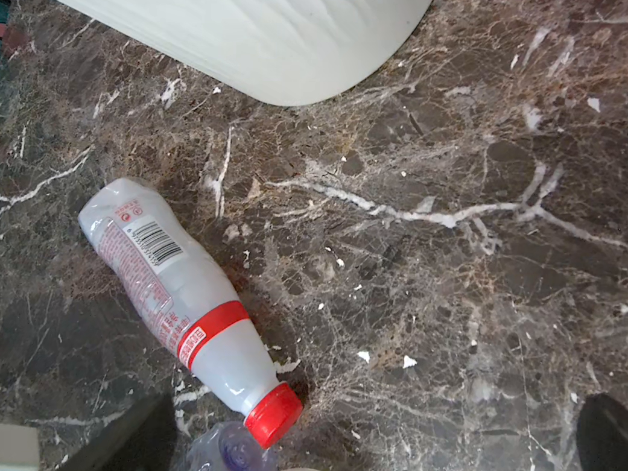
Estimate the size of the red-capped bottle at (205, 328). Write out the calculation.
True span ~ 20.2 cm
Edges: (104, 186), (283, 436)
Span in the image = sqrt((283 - 104)**2 + (436 - 186)**2) = 307 px
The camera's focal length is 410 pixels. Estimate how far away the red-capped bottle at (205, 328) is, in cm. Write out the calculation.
Distance = focal length * true span / span in the image = 410 * 20.2 / 307 = 27.0 cm
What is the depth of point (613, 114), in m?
0.207
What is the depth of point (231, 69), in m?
0.247
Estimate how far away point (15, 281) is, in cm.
43.4
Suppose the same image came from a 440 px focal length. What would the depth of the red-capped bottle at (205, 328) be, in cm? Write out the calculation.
Distance = focal length * true span / span in the image = 440 * 20.2 / 307 = 29.0 cm
